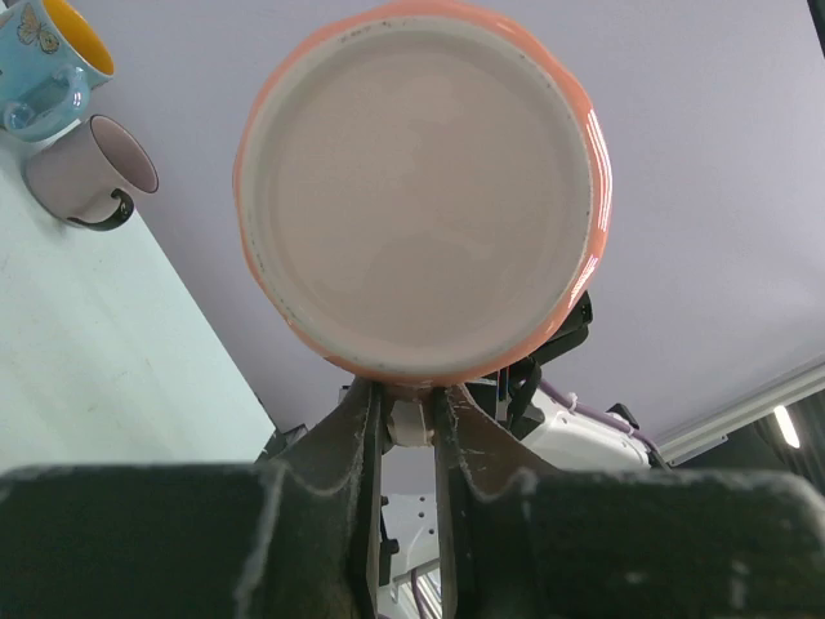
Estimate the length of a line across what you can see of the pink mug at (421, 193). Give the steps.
Physical size ≈ 7.9 cm
Endpoints: (247, 256), (600, 130)
Apparent size = √((600 - 247)² + (256 - 130)²) = 375 px
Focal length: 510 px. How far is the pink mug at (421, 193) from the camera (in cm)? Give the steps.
Distance from the camera = focal length · physical size / apparent size = 510 · 7.9 / 375 = 10.7 cm
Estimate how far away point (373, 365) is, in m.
0.113
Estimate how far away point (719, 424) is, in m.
0.782
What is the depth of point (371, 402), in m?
0.116
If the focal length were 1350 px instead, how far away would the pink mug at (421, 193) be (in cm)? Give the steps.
Distance from the camera = focal length · physical size / apparent size = 1350 · 7.9 / 375 = 28.4 cm
